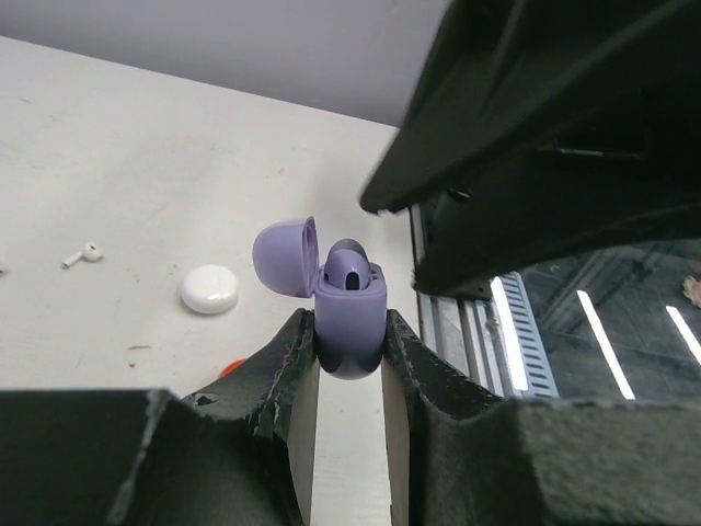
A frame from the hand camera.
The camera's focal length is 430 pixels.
Between the surface at 574,361 and the surface at 445,438, the distance is 44.2 cm.
The distance from the camera to the surface at 574,361 is 42.6 cm.
The distance from the surface at 291,298 to the surface at 621,354 is 34.9 cm.
